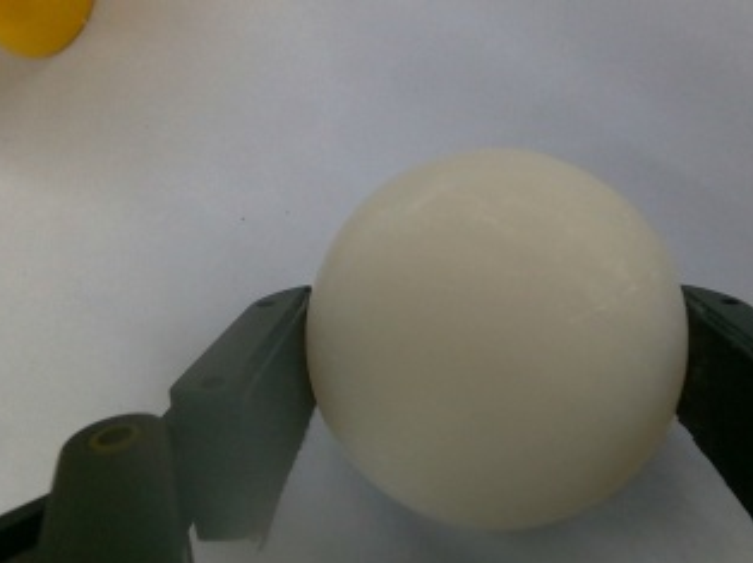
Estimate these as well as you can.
For the white ball seen at 497,312, the width is 57 millimetres.
